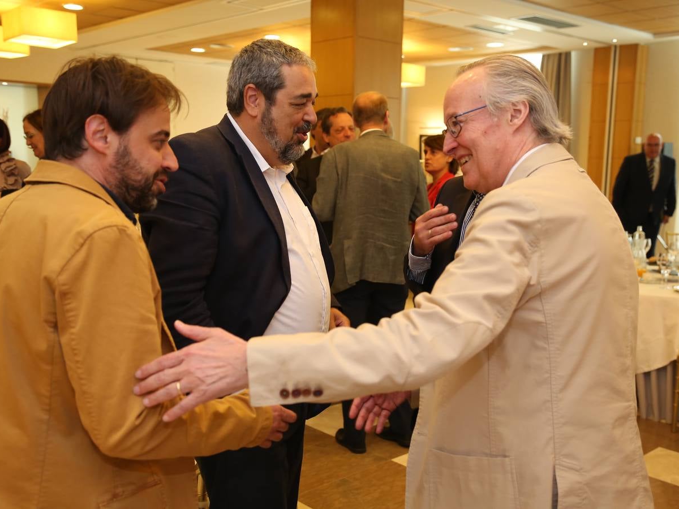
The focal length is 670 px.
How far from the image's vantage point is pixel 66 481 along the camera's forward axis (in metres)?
1.13

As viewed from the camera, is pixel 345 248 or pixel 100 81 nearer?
pixel 100 81

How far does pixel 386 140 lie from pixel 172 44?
26.9 ft

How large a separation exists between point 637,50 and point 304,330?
33.6 ft

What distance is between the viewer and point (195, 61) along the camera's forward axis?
42.6 feet

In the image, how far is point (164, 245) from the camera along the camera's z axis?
1.71 meters

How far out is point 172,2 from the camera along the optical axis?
323 inches

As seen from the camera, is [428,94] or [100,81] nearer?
[100,81]

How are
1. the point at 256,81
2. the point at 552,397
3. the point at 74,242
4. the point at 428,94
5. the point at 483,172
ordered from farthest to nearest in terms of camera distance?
1. the point at 428,94
2. the point at 256,81
3. the point at 483,172
4. the point at 552,397
5. the point at 74,242

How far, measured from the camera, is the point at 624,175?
841 centimetres

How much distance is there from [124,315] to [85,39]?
1059cm

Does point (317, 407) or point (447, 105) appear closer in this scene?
point (447, 105)

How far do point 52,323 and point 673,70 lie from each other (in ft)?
36.5

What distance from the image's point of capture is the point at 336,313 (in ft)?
7.15

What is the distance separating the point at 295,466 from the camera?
201 centimetres

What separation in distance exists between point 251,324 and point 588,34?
30.7 ft

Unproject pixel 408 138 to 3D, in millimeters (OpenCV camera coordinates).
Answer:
(1446, -2445, 14031)

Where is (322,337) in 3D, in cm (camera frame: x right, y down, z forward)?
(-3, 15, 120)

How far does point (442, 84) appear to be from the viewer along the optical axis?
13.3 meters

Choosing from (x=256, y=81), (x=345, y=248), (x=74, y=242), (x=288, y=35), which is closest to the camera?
(x=74, y=242)

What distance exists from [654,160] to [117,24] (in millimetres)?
7409

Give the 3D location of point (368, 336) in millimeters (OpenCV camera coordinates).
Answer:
(51, 146, 1187)

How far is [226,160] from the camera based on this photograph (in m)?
1.81
